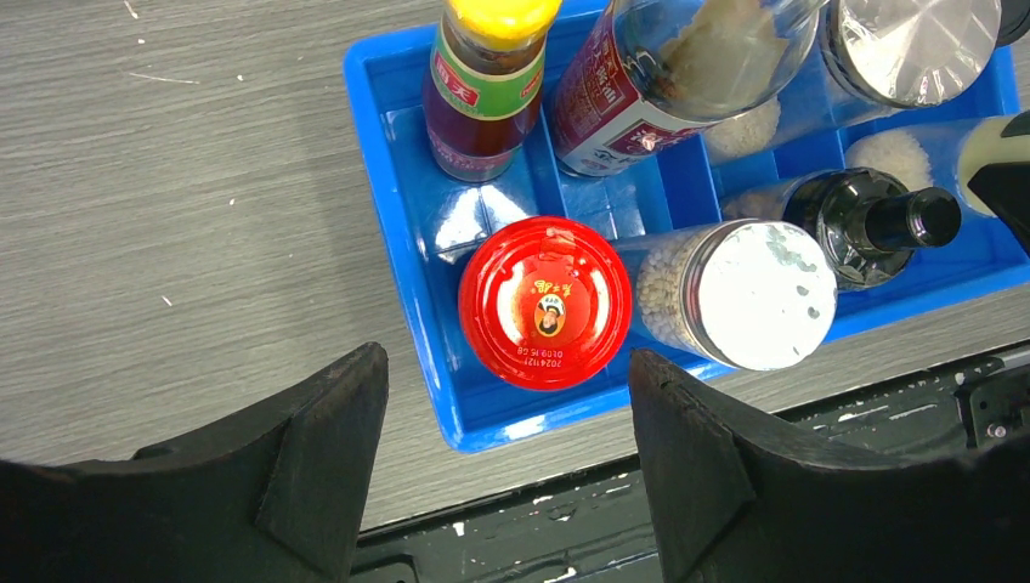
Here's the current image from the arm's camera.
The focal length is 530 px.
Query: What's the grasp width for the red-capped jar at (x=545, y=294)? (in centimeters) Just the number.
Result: 6.5
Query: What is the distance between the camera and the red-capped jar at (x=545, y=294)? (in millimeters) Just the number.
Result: 195
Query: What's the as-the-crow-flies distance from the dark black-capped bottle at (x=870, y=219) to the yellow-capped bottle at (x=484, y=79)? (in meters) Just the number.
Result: 0.181
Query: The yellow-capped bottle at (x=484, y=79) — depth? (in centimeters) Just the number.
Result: 16.8
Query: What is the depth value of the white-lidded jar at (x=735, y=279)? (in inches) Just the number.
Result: 7.5
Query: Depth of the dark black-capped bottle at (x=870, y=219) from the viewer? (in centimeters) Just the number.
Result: 22.9
